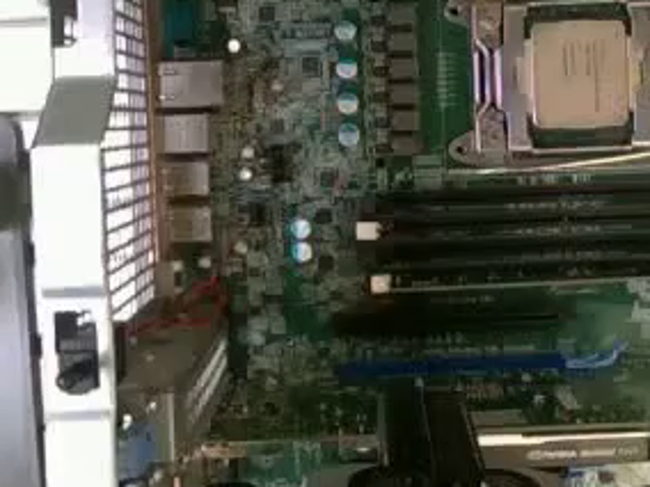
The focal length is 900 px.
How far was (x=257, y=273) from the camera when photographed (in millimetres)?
367

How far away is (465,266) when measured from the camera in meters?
0.359

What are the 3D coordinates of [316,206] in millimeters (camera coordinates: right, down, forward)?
(-3, -15, 363)

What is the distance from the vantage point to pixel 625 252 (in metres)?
0.358

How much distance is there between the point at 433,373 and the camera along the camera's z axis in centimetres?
35.9

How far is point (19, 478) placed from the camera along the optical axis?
40.1cm

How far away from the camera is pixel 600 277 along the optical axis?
356 mm

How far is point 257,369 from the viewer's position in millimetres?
372

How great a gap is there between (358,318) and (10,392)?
6.04 inches

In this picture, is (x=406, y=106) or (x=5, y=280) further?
(x=5, y=280)

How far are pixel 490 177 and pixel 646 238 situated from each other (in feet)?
0.218

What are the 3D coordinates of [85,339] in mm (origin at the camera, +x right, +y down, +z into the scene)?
(-56, 22, 219)

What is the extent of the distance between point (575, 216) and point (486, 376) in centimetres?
7.2

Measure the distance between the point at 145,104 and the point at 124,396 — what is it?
109 millimetres

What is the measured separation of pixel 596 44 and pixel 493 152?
0.058 meters

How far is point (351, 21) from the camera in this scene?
0.347 metres

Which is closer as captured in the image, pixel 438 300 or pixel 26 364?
pixel 438 300

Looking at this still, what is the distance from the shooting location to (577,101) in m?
0.347

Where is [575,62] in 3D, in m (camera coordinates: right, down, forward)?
(0.098, -0.071, 0.345)

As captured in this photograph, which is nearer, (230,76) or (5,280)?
(230,76)

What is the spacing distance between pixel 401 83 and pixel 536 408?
13.2cm
